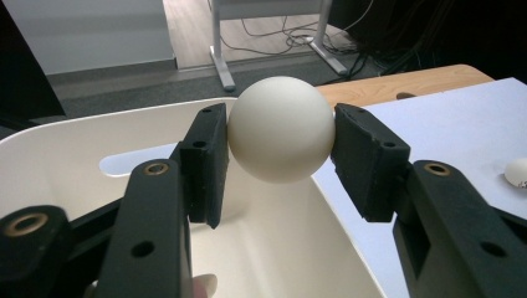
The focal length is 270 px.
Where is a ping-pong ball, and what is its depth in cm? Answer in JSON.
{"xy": [280, 127], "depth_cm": 10.1}
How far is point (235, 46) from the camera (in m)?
2.076
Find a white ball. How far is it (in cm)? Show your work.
Pixel: (516, 168)
Opposite edges: (515, 160), (515, 185)
Size in pixels = 185 - 160 = 25 px
Physical size ≈ 3.2 cm
Depth = focal length · physical size / size in pixels = 270 · 3.2 / 25 = 34.6 cm
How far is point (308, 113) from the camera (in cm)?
10.3
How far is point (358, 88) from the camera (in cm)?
54.1
